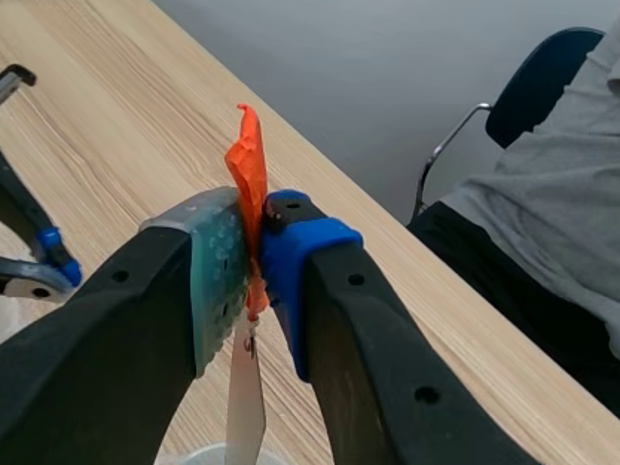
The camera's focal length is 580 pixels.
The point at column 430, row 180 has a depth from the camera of 109.6 cm.
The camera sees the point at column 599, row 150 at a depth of 69.2 cm.
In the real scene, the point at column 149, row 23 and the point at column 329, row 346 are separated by 70.4 cm, point to point.
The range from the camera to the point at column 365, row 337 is 7.7 cm.
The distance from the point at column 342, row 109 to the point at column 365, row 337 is 99.2 cm.
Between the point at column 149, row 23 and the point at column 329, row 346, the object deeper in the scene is the point at column 149, row 23.
